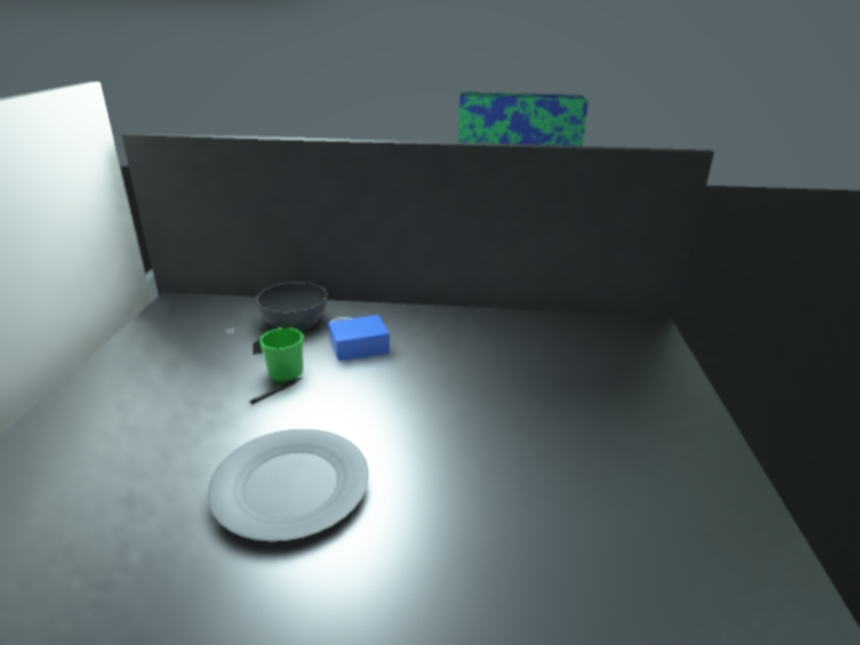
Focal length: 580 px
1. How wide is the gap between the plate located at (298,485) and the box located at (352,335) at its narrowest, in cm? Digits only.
21.2
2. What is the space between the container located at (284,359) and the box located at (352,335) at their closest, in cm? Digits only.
6.0
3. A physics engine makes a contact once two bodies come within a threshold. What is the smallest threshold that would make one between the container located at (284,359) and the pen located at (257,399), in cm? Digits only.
1.0
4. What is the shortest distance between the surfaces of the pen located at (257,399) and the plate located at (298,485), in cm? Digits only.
9.9
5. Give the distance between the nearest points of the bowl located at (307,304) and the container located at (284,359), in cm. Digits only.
7.6
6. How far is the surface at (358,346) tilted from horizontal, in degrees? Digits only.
89
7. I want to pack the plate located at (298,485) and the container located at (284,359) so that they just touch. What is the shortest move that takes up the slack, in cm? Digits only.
15.4
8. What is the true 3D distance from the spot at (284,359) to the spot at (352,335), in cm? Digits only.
14.0
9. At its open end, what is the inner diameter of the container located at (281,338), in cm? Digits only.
6.9
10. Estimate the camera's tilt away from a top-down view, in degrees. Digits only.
62
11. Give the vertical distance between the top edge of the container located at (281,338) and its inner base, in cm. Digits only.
6.5
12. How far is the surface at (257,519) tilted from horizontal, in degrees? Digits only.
16
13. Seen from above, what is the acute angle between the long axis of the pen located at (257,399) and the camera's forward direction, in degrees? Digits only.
42
